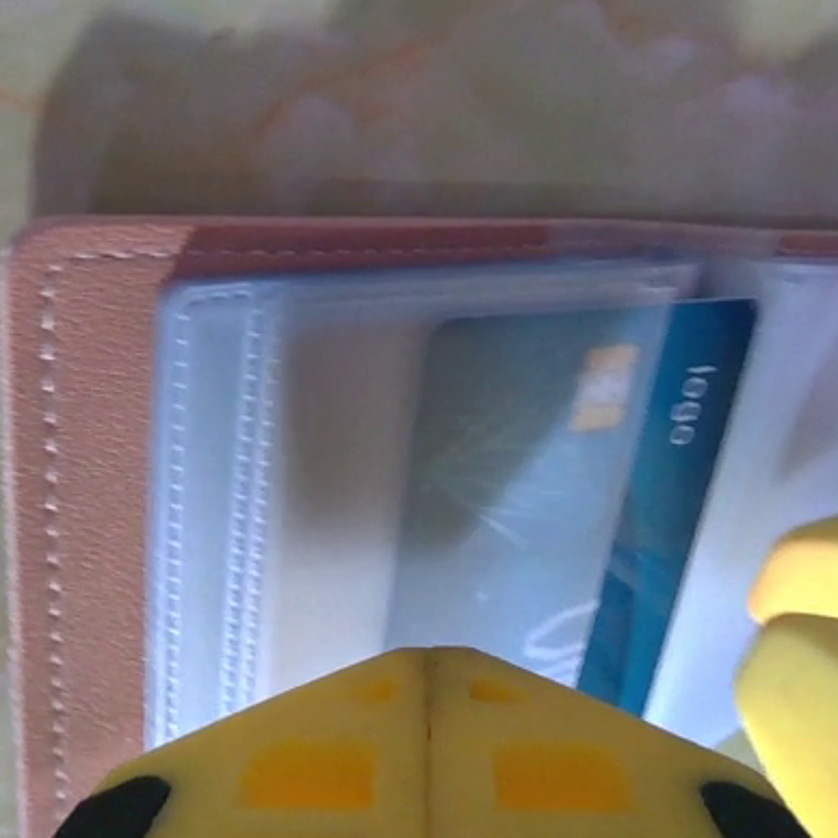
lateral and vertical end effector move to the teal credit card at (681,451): 36 millimetres right, 2 millimetres up
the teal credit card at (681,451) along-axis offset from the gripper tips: 35 millimetres
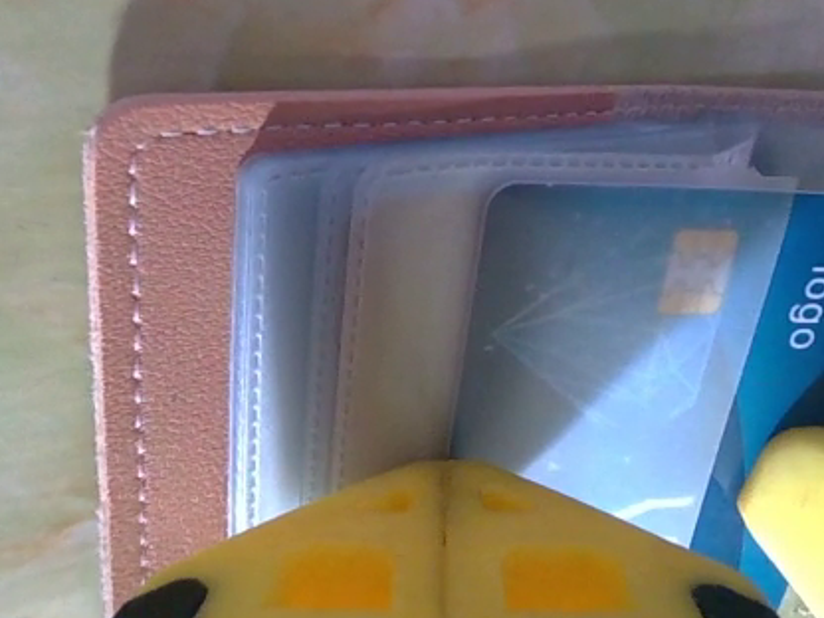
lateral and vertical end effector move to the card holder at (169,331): 27 millimetres left, 25 millimetres up
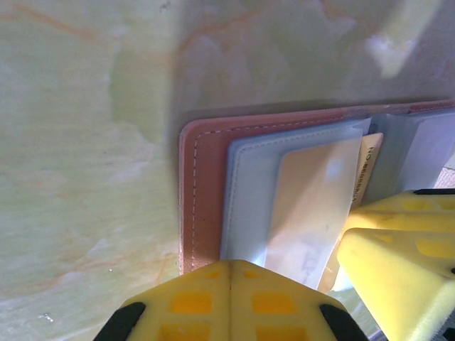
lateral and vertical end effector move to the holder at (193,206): 10 millimetres left, 25 millimetres up
